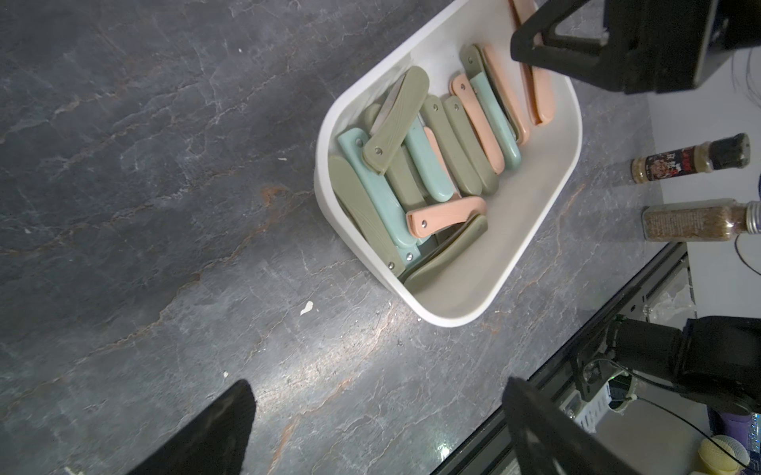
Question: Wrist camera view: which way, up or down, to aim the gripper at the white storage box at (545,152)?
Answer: Up

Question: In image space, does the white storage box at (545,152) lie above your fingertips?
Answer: Yes

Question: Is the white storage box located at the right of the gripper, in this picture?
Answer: Yes

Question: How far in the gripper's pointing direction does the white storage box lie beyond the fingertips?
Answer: About 0.218 m

